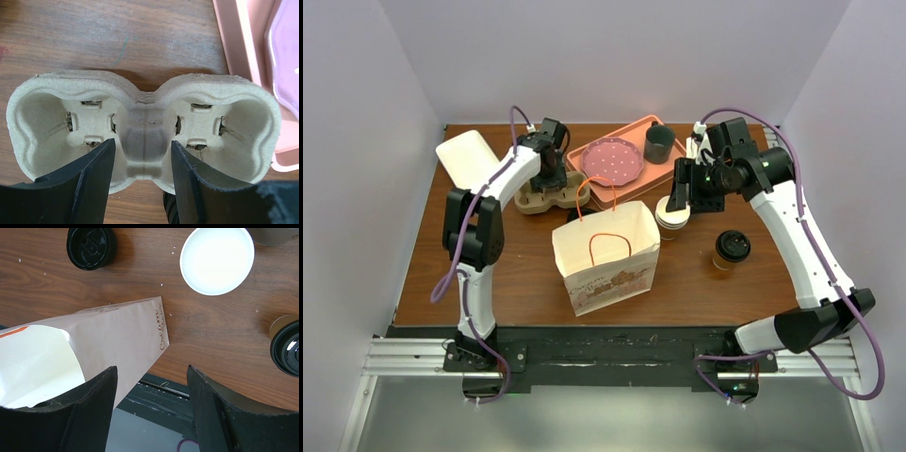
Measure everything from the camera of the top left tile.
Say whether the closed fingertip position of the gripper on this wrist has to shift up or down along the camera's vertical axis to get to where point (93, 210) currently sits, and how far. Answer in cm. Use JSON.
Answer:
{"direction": "down", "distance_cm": 2.6}

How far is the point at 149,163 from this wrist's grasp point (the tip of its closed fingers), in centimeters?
1.9

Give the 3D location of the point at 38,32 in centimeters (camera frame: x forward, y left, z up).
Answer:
(18.2, 11.5, 8.2)

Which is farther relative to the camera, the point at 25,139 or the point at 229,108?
the point at 229,108

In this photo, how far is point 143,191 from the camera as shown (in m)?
0.26

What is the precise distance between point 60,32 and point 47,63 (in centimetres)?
3.7

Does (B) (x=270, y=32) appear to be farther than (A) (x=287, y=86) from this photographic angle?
No

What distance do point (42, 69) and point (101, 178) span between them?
152 mm

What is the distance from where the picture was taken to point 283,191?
0.03 meters

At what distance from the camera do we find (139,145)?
140mm

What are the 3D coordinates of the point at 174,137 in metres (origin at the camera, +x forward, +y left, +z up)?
(0.187, -0.023, -0.025)

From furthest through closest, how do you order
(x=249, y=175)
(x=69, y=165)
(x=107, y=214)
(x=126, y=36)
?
(x=107, y=214)
(x=126, y=36)
(x=249, y=175)
(x=69, y=165)

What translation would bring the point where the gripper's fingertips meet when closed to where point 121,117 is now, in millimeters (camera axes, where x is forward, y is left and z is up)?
(4, 18, 21)

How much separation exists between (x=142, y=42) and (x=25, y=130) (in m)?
0.13

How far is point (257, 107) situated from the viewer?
0.14 meters

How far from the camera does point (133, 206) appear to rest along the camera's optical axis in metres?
0.27

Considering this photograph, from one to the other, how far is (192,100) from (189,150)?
65 millimetres

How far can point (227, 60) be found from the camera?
0.19 meters

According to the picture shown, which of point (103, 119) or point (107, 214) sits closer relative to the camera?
point (103, 119)

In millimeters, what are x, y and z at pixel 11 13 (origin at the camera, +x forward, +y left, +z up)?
(176, 137, 98)

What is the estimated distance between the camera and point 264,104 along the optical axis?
0.13 meters

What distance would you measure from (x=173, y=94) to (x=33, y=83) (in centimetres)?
9.7

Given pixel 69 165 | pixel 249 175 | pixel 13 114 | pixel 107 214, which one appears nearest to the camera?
pixel 69 165

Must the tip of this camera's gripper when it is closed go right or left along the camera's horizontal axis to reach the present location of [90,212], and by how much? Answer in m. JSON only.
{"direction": "left", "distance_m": 0.022}

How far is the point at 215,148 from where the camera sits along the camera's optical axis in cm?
18.7

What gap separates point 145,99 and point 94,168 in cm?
6.7

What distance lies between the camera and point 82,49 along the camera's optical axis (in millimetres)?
188
